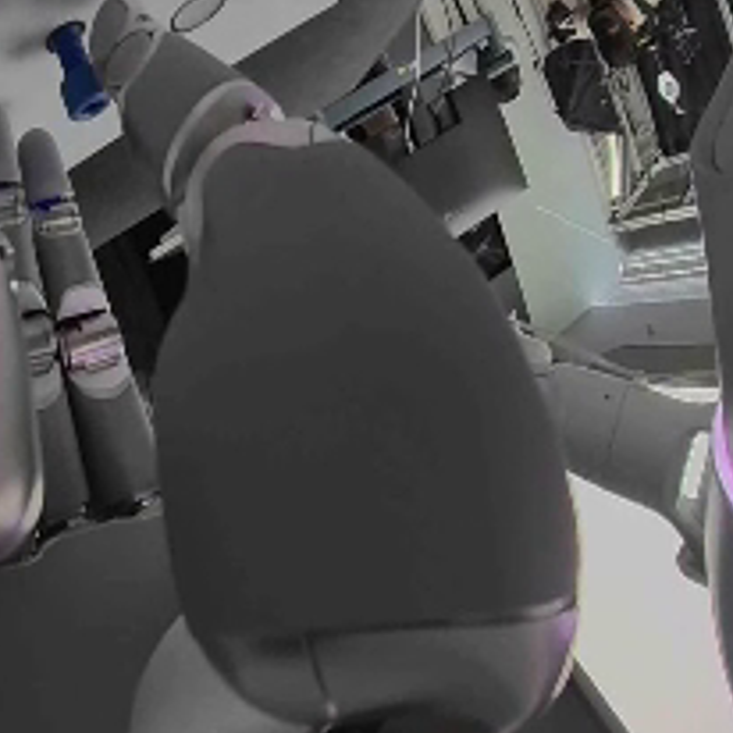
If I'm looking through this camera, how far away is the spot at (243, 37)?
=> 7.8 in.
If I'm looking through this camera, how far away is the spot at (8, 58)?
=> 3.4 in.
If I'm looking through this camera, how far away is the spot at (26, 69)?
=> 3.8 in.
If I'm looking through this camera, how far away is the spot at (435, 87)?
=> 57.8 in.
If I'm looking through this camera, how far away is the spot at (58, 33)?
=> 3.5 in.
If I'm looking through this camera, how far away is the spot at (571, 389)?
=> 20.4 in.
